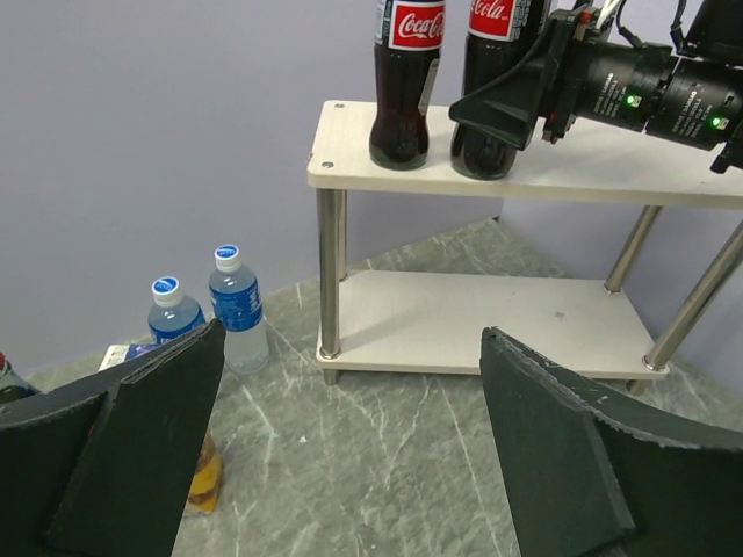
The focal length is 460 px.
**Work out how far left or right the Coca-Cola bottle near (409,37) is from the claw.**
Right by 3.4 cm.

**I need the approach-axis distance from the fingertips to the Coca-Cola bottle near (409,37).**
Approximately 30.6 cm.

